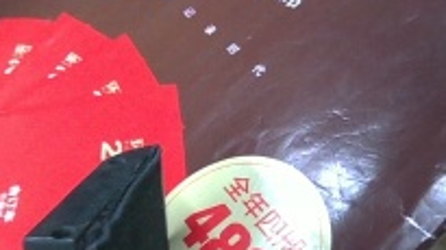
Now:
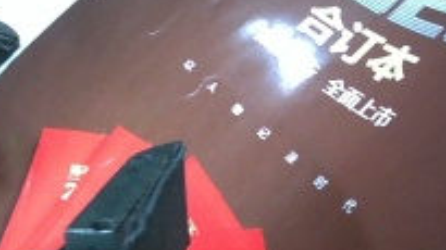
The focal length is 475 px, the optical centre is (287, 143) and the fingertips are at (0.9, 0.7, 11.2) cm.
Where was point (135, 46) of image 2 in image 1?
out of view
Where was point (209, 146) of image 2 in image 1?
[141, 24]
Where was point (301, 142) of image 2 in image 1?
[220, 18]
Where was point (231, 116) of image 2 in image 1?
[163, 0]
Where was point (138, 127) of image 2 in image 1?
[80, 12]
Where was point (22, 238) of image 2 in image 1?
out of view
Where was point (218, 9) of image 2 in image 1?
out of view
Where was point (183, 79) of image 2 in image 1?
out of view
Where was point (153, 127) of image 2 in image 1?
[94, 12]
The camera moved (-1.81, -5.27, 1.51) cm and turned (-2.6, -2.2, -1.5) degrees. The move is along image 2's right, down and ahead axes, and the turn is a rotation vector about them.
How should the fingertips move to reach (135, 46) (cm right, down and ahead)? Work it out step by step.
In image 1: out of view, so can't triangulate
Depth by eye ≈ 16.6 cm
Right of the camera = (x − centre x) × depth ÷ focal length = (135 − 287) × 16.6 ÷ 475 = -5.3 cm
Down from the camera = (y − centre y) × depth ÷ focal length = (46 − 143) × 16.6 ÷ 475 = -3.4 cm
Offset = (right, down, depth) − fingertips = (-5.3, -3.4, 16.6) − (0.9, 0.7, 11.2) = (-6.2, -4.1, 5.4) cm
Is that point where the fingertips would close? no
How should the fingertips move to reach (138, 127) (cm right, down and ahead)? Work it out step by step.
In image 1: (80, 12)
Lens distortion: small
With the camera's turn undone = (80, 12) rotated by (2.6, 2.2, 1.5) degrees = (102, -14)
Parallax in y = -14 − 127 = -141 px
Pixels from centre = -14 − 143 = -157 px
Depth = (focal length × move down − pixels from centre × move ahead) ÷ parallax = (475 × (-5.27) − (-157) × 1.51) ÷ (-141) = (-2503.25 − (-237.07)) ÷ (-141) = -2266.18 ÷ (-141) = 16.1 cm
Right of the camera = (x − centre x) × depth ÷ focal length = (138 − 287) × 16.1 ÷ 475 = -5.1 cm
Down from the camera = (y − centre y) × depth ÷ focal length = (127 − 143) × 16.1 ÷ 475 = -0.5 cm
Offset = (right, down, depth) − fingertips = (-5.1, -0.5, 16.1) − (0.9, 0.7, 11.2) = (-6.0, -1.2, 4.9) cm
Is that point where the fingertips would close? no
